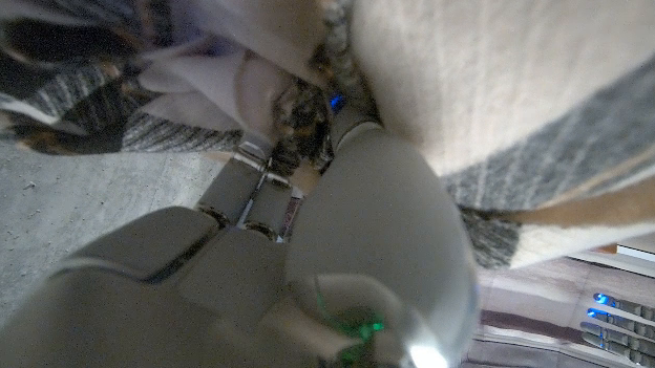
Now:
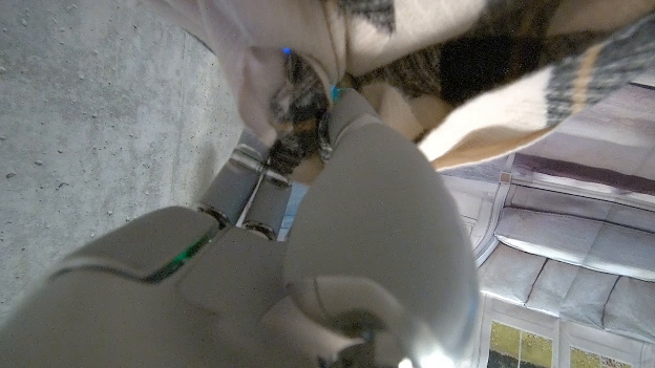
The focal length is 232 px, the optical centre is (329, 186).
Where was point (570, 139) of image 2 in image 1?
[509, 294]
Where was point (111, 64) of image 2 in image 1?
[64, 248]
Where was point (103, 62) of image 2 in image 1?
[54, 250]
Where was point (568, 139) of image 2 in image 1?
[507, 294]
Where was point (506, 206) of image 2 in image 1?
[464, 360]
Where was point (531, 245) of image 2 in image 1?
out of view
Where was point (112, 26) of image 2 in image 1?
[76, 213]
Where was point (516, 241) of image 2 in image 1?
out of view
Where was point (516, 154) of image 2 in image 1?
hidden
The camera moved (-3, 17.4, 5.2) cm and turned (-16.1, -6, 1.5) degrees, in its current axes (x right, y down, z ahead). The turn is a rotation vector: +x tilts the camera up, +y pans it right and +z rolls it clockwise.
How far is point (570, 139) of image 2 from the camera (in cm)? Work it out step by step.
In image 1: (509, 294)
Lens distortion: small, but non-square pixels can throw off triangulation
Estimated depth ≈ 53.2 cm
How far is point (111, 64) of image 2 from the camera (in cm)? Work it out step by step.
In image 1: (64, 248)
Lens distortion: small, but non-square pixels can throw off triangulation
Estimated depth ≈ 38.0 cm
